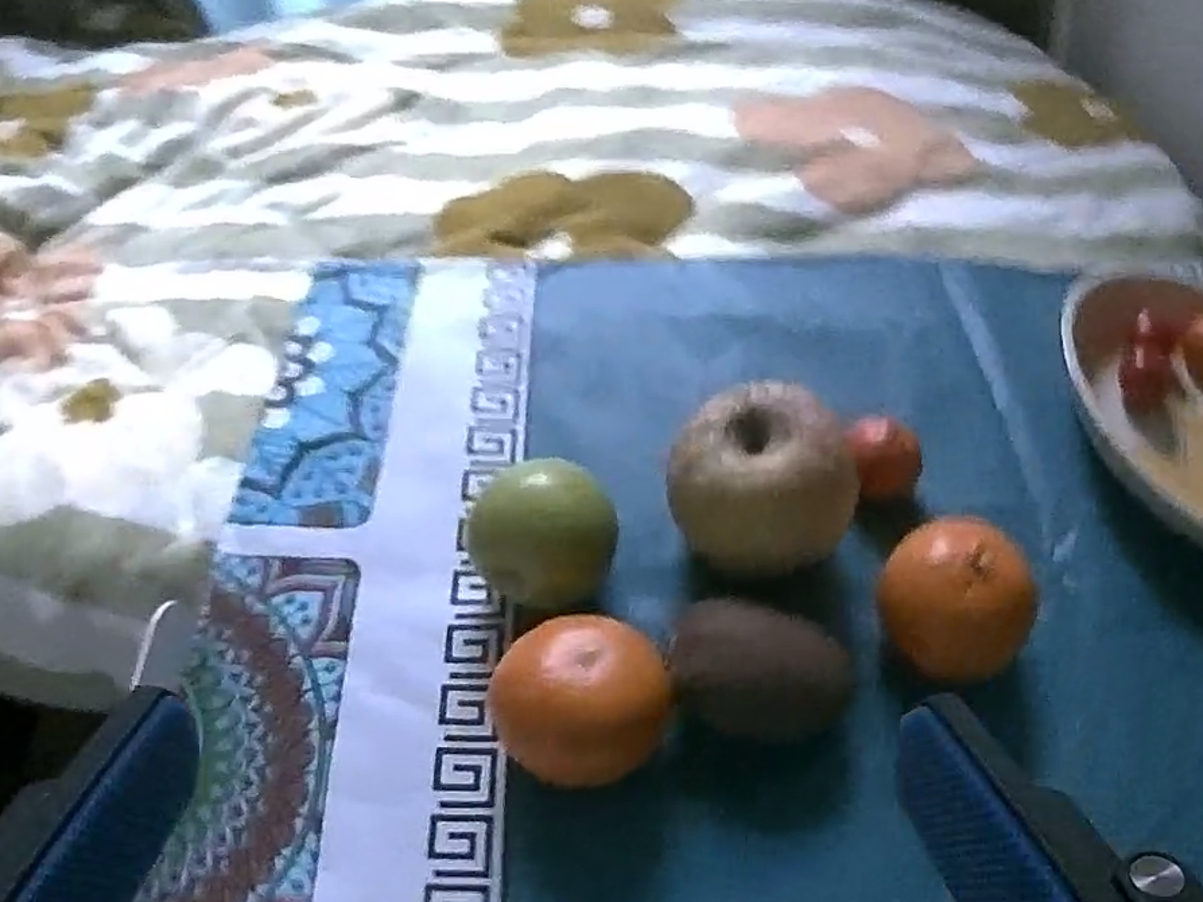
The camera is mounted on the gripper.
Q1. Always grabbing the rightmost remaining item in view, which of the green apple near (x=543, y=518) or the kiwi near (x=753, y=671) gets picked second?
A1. the green apple

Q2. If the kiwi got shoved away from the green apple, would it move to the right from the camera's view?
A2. yes

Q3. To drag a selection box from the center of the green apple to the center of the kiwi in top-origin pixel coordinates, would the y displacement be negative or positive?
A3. positive

